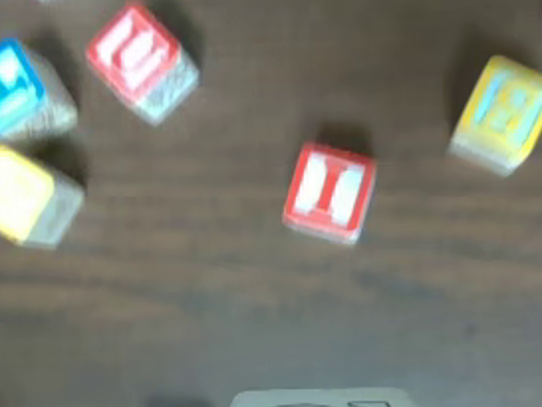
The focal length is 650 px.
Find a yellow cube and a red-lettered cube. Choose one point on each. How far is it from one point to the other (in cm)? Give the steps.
Yellow cube: pixel (517, 92), depth ≈ 24.6 cm
Red-lettered cube: pixel (330, 191), depth ≈ 25.3 cm
Gap in the image plane ≈ 8.0 cm
Depth gap = 25.3 - 24.6 = 0.7 cm
Total distance = sqrt(gap in the image plane^2 + depth gap^2) = sqrt(8.0^2 + 0.7^2) = 8.0 cm
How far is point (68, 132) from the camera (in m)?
0.294
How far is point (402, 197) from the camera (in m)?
0.280
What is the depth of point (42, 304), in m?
0.296
